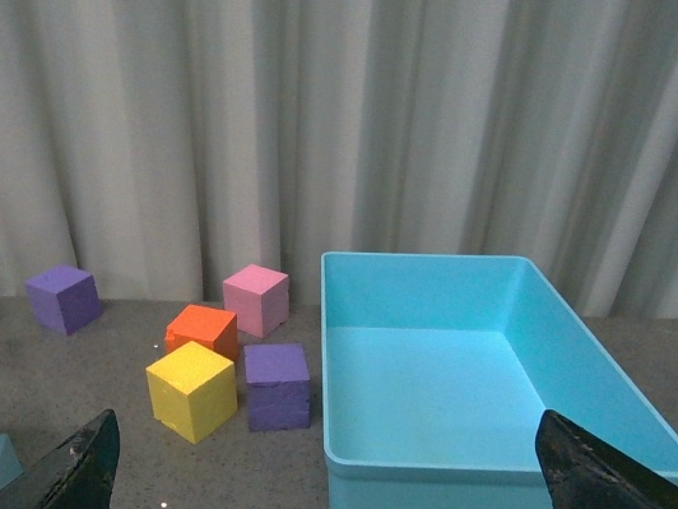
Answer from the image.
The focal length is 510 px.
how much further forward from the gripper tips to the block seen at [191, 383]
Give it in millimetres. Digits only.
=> 285
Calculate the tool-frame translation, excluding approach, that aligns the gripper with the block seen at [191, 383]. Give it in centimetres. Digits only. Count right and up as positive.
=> (-8.4, -21.5)
